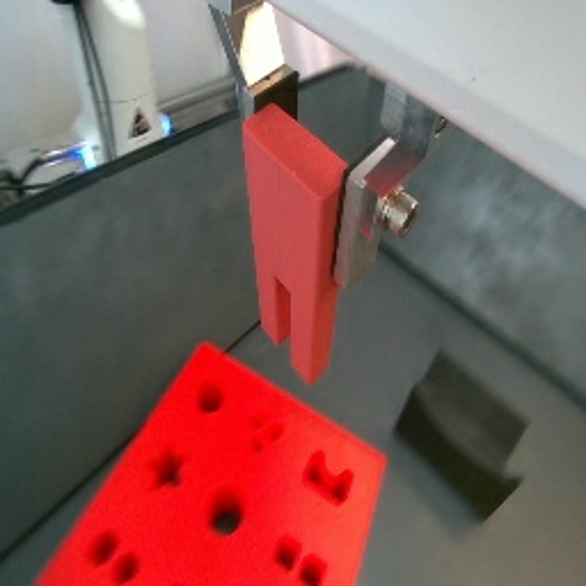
- Of the spot at pixel (x=202, y=124) and the spot at pixel (x=152, y=317), which lies nearer to the camera? Answer in a sentence.
- The nearer one is the spot at pixel (x=152, y=317).
- Depth estimate for the spot at pixel (x=575, y=406), please. [centimetres] Tell me briefly.
- About 49.2 centimetres.
- 23 centimetres — is the spot at pixel (x=420, y=342) closer than that to the camera?
- no
- What's the distance from my viewpoint to the spot at pixel (x=56, y=211) (centimetres)? Answer in a sentence.
- The spot at pixel (x=56, y=211) sits about 36.9 centimetres away.
- Let me know the depth of the spot at pixel (x=127, y=62). [centimetres] Tell me briefly.
- About 52.2 centimetres from the camera.
- Tell me how far into the scene the spot at pixel (x=278, y=85) sits, measured from the camera. [centimetres] Tell me briefly.
- Maybe 13.0 centimetres.
- how far apart the spot at pixel (x=152, y=317) and the spot at pixel (x=575, y=406)
[centimetres] Tell me briefly.
- ~57.2 centimetres
